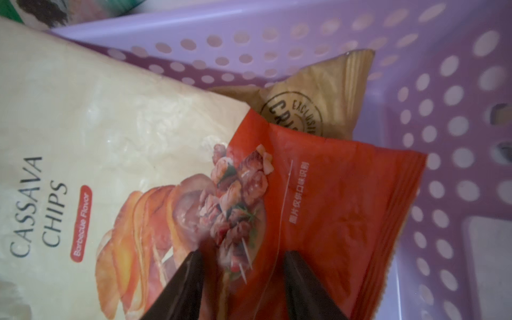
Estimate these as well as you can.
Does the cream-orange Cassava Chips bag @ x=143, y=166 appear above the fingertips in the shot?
Yes.
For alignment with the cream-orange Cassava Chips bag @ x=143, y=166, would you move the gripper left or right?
For the cream-orange Cassava Chips bag @ x=143, y=166, it's left.
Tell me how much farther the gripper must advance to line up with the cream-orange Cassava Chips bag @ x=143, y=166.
It's 3.2 cm.
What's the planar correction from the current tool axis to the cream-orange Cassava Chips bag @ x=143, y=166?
Aligning the claw with the cream-orange Cassava Chips bag @ x=143, y=166 in gripper coordinates takes 6.4 cm to the left and 3.7 cm up.
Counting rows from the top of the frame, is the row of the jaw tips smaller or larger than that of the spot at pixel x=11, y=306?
The row number is smaller for the jaw tips.
